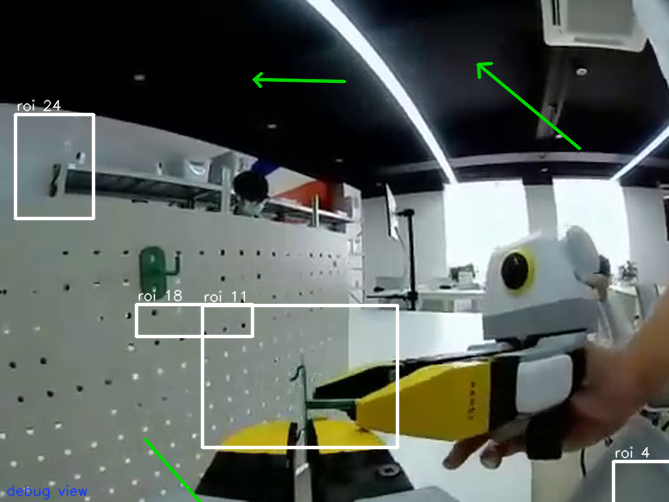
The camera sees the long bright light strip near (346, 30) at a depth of 1.67 metres.
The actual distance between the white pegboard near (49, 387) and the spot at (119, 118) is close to 3.09 metres.
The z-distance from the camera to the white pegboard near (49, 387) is 0.12 metres.
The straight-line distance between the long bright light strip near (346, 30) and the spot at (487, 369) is 2.21 metres.
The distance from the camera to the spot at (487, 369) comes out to 0.10 metres.
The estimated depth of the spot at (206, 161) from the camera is 2.56 metres.
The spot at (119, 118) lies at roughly 2.18 metres from the camera.
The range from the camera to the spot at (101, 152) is 2.02 metres.
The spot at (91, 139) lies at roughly 1.92 metres from the camera.
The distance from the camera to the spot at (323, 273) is 0.45 metres.
